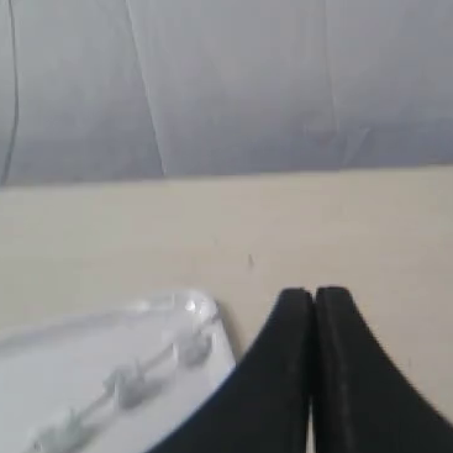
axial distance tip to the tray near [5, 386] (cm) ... 24.9
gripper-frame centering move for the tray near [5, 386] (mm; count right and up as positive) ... -214, -220
